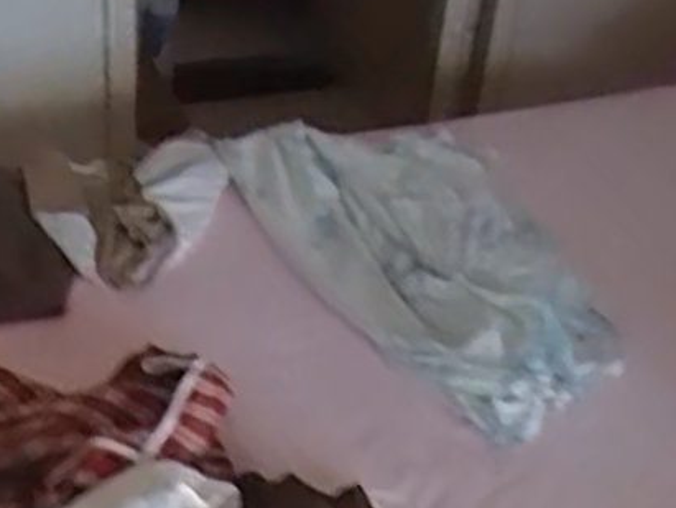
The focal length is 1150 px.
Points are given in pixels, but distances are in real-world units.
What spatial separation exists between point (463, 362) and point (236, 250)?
385 mm

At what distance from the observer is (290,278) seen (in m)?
1.396

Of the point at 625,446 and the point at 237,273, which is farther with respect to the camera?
the point at 237,273

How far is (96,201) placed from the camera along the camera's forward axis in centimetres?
139.8

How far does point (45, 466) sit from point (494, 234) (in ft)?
2.236

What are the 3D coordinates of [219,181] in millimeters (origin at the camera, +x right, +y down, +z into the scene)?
(-154, -94, 1501)

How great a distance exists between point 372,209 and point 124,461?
23.82 inches

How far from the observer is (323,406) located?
1.299 meters

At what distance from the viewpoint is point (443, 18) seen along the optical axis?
7.076ft

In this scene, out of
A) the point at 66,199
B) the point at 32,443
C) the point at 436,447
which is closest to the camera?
the point at 32,443

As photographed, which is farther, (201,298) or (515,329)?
(201,298)

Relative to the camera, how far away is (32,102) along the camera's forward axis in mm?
1752

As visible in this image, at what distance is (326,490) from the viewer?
1.061 metres

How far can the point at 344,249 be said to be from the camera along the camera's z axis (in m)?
1.419

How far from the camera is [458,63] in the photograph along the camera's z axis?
7.219 feet

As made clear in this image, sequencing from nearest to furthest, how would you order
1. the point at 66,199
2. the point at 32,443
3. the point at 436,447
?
1. the point at 32,443
2. the point at 436,447
3. the point at 66,199

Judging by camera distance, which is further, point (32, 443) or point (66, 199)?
point (66, 199)

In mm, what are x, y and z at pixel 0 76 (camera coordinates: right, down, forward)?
(-495, -261, 1684)

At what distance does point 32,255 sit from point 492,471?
59.0cm

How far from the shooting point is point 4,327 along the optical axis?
4.040 ft

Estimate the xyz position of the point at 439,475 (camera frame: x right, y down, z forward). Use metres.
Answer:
(0.103, 0.224, 1.160)

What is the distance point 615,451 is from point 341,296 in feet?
1.147

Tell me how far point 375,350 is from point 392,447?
0.115 m
